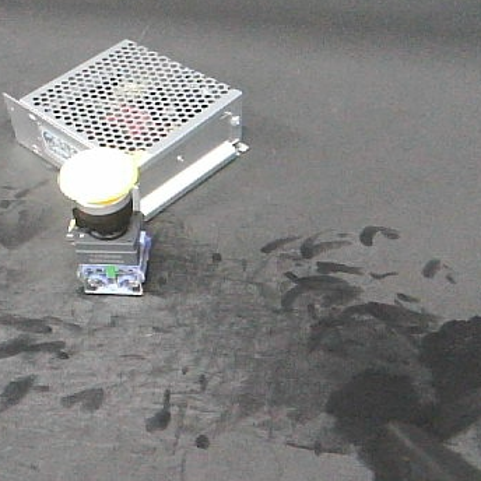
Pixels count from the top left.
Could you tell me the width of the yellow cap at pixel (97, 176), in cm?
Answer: about 3.8 centimeters
